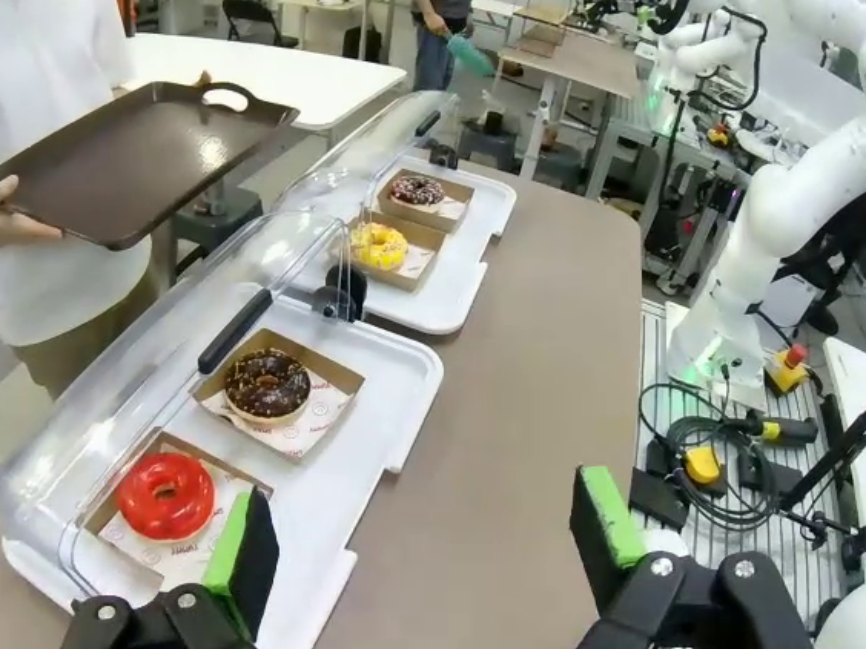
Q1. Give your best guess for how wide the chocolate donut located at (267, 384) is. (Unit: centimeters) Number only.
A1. 8.9

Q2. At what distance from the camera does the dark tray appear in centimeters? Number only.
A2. 58.4

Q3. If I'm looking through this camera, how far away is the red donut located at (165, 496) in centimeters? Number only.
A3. 46.6

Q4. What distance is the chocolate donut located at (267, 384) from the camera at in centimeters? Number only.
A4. 58.2

